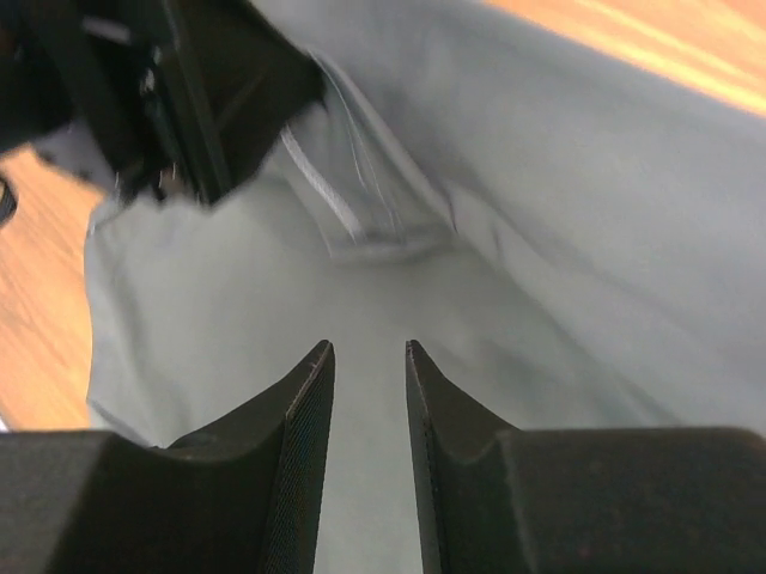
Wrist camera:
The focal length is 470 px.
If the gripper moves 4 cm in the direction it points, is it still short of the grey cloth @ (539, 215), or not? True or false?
true
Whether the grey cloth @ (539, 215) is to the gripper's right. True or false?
true
